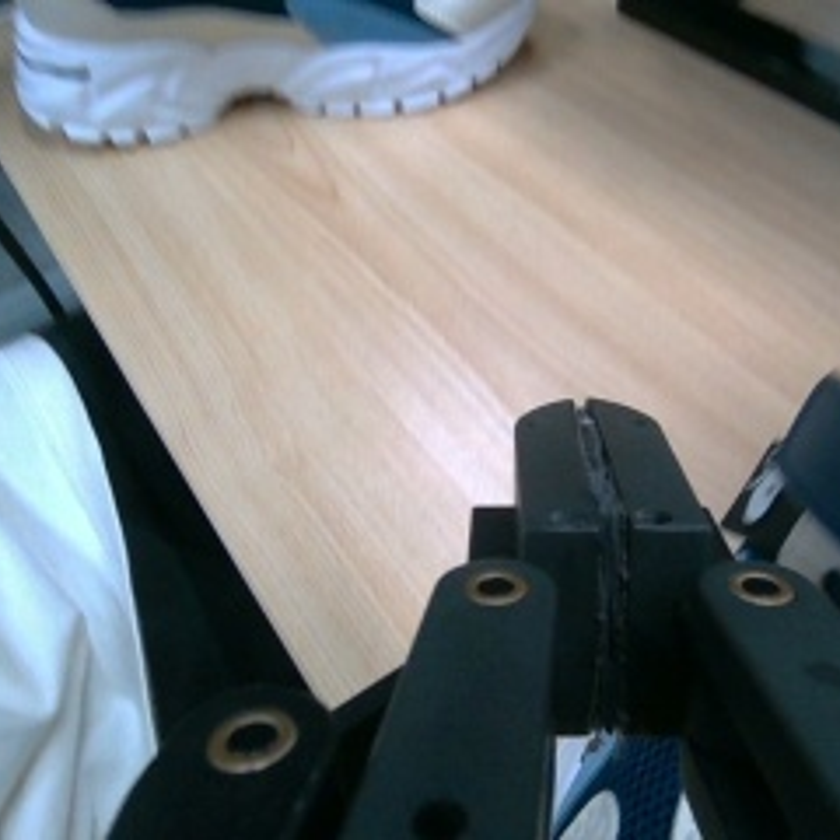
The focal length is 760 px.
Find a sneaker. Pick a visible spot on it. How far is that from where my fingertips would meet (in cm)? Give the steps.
Where the fingertips would meet: at (577, 464), depth ~ 11.2 cm
Sneaker: at (134, 64), depth ~ 30.6 cm
Ahead = object depth - fingertip depth = 30.6 - 11.2 = 19.4 cm
Right of the fingertips ~ -16.3 cm
Down from the fingertips ~ -15.0 cm
Straight-line distance = sqrt(ahead**2 + right**2 + down**2) = sqrt(19.4**2 + (-16.3)**2 + (-15.0)**2) = 29.4 cm
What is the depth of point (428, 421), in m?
0.231
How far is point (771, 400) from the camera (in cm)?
22.9
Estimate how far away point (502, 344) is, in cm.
24.7
